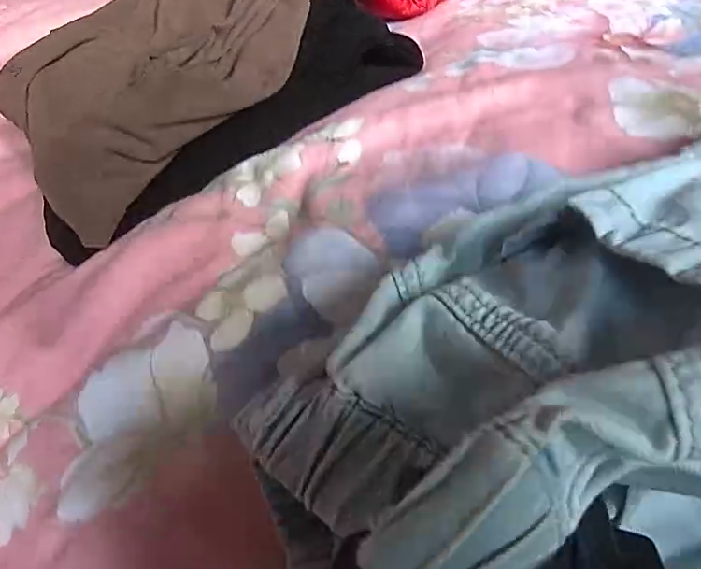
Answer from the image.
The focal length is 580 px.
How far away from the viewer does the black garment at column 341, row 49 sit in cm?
35.4 centimetres.
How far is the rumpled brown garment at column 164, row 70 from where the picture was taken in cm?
29.4 centimetres.
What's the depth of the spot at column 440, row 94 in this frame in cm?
32.6 centimetres.
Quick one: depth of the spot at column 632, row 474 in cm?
8.4 centimetres.
